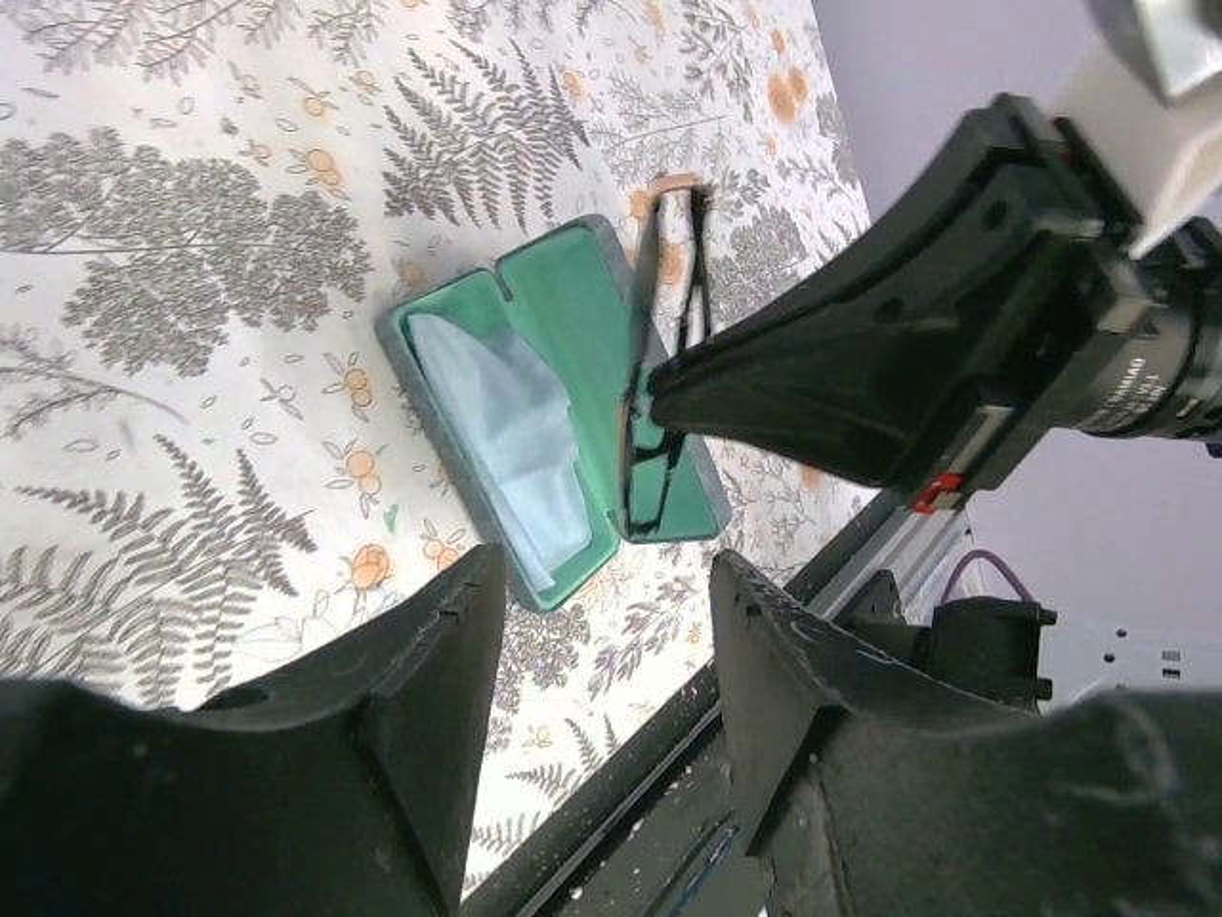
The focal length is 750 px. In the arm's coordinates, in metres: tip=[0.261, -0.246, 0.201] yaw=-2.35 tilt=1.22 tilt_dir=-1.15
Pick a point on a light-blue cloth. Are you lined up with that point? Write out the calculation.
Light-blue cloth: pixel (503, 400)
Where the gripper would land if lowered straight down: (252, 585)
Error right in the picture ≈ 0.099 m
Error up in the picture ≈ 0.091 m
Picture right, in the arm's axes = (cos(yaw), sin(yaw)) = (cos(-2.35), sin(-2.35)) = (-0.703, -0.711)
Picture up, in the arm's axes = (-sin(yaw), cos(yaw)) = (0.711, -0.703)
Move = error right × picture right + error up × picture up = 0.099 × (-0.703, -0.711) + 0.091 × (0.711, -0.703) = (-0.005, -0.134) m
New position = tip + move = (0.261, -0.246) + (-0.005, -0.134) = (0.256, -0.380) m
Length of the move = √((-0.005)² + (-0.134)²) = 0.134 m
Lined up (within 0.02 m)? 0.134 ≥ 0.02, so no
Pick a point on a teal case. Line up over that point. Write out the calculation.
Teal case: pixel (562, 291)
Where the gripper would land if lowered straight down: (252, 585)
Error right in the picture ≈ 0.105 m
Error up in the picture ≈ 0.137 m
Picture right, in the arm's axes = (cos(yaw), sin(yaw)) = (cos(-2.35), sin(-2.35)) = (-0.703, -0.711)
Picture up, in the arm's axes = (-sin(yaw), cos(yaw)) = (0.711, -0.703)
Move = error right × picture right + error up × picture up = 0.105 × (-0.703, -0.711) + 0.137 × (0.711, -0.703) = (0.024, -0.171) m
New position = tip + move = (0.261, -0.246) + (0.024, -0.171) = (0.285, -0.417) m
Length of the move = √(0.024² + (-0.171)²) = 0.173 m
Lined up to begin with (within 0.02 m)? 0.173 ≥ 0.02, so no
